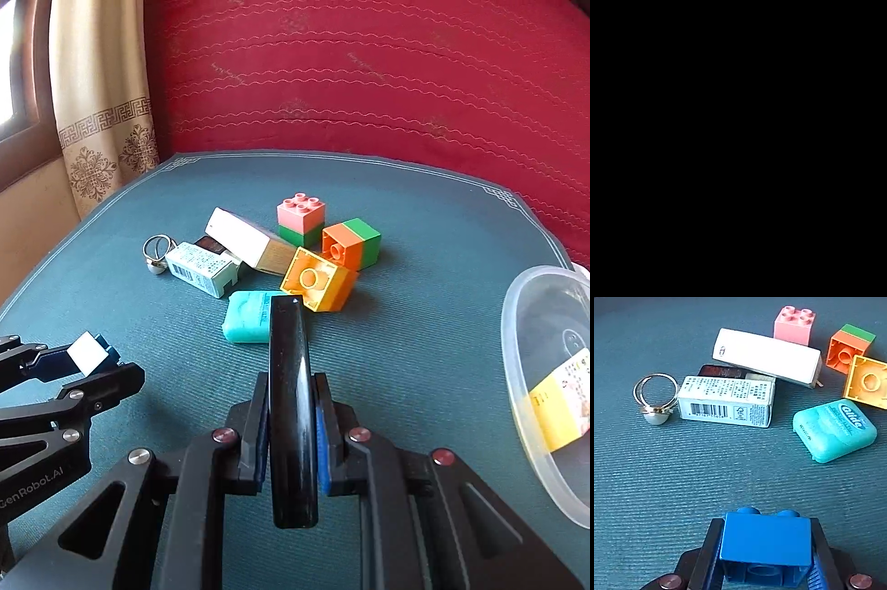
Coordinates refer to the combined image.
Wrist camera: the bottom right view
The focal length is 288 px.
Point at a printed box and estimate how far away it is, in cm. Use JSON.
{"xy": [726, 401], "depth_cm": 18.6}
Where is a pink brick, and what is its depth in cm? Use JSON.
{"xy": [795, 324], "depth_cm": 22.8}
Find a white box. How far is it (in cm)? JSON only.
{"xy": [767, 362], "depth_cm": 19.6}
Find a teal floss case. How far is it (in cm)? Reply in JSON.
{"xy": [835, 431], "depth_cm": 18.1}
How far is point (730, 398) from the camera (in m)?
0.186
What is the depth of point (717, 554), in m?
0.092
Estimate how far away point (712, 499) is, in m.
0.166
